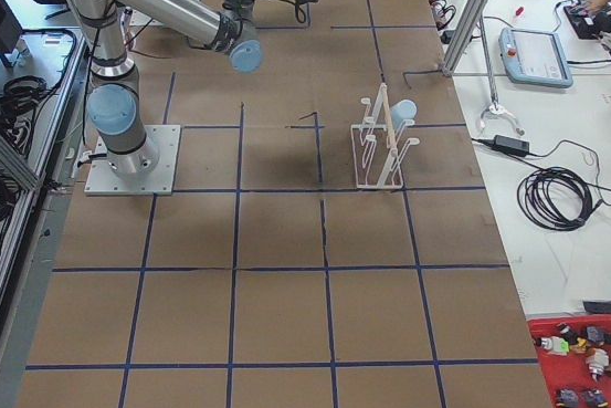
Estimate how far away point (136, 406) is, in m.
0.906
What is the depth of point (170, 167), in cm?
121.4
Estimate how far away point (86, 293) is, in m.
1.031
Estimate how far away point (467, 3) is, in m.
1.208
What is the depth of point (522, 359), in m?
0.942
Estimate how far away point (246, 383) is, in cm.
92.9
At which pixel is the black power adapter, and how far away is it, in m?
(507, 143), 1.328 m
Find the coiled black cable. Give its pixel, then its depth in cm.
(555, 199), 123.5 cm
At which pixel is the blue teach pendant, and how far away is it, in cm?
(528, 56), 152.0 cm
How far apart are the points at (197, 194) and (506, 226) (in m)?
0.916
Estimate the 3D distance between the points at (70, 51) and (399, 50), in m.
1.942
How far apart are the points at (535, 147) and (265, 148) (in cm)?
88.8
